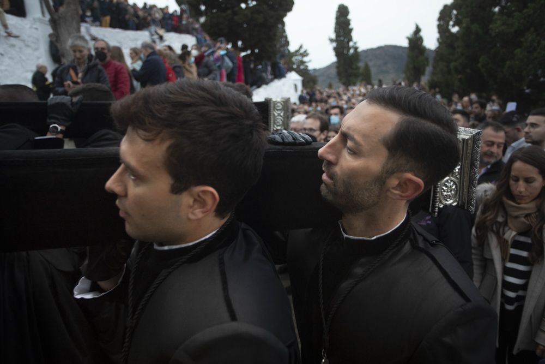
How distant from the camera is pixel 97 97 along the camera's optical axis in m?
2.91

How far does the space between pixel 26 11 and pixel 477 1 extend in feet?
48.0

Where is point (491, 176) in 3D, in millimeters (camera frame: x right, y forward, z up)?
(2079, 3682, 52)

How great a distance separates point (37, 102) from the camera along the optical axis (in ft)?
7.81

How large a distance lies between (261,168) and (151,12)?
18588 mm

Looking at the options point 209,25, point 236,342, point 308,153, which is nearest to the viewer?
point 236,342

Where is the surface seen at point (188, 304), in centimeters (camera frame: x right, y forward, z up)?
(-24, 110, -35)

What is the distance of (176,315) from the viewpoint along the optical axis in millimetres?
1089

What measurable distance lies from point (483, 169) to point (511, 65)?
29.6 ft

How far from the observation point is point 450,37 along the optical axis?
905 inches

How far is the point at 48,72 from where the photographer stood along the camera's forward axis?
36.7ft

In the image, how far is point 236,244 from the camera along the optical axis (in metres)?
1.28

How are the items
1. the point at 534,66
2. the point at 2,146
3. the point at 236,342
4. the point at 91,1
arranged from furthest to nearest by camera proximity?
the point at 91,1
the point at 534,66
the point at 2,146
the point at 236,342

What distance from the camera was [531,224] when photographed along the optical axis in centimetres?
252

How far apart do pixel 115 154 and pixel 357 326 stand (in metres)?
0.98

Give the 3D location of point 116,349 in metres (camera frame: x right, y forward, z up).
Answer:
(-0.73, 1.80, -0.78)

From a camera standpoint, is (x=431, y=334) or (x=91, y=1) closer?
(x=431, y=334)

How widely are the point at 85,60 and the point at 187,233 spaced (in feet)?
16.7

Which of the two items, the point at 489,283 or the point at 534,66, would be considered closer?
the point at 489,283

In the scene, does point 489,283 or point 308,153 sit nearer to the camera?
point 308,153

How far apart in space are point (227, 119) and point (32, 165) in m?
0.59

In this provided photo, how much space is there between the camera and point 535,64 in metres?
9.93

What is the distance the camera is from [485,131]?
388 cm
